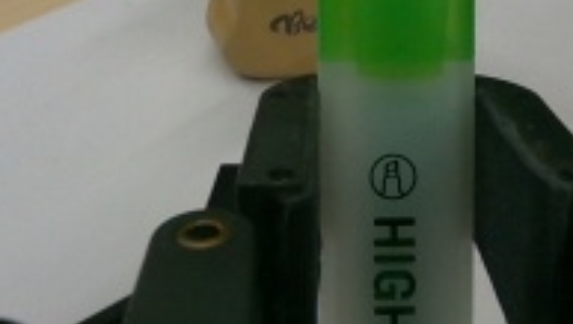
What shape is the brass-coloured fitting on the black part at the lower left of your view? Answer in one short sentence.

It is a round ring.

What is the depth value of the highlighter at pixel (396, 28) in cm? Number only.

8.4

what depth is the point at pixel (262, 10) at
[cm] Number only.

27.0

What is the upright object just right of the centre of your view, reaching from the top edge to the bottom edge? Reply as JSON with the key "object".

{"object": "highlighter"}

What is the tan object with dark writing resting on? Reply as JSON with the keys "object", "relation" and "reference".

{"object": "tan object with dark writing", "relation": "on", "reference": "white surface"}

